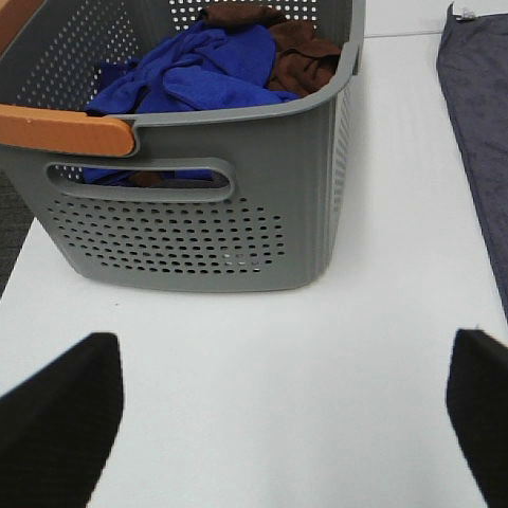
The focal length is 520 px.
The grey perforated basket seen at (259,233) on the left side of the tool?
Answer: yes
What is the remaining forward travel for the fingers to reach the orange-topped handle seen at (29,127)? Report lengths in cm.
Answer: 20 cm
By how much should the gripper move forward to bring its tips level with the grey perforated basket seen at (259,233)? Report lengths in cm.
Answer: 24 cm
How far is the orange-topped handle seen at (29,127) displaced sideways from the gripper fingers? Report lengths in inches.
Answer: left by 6 in
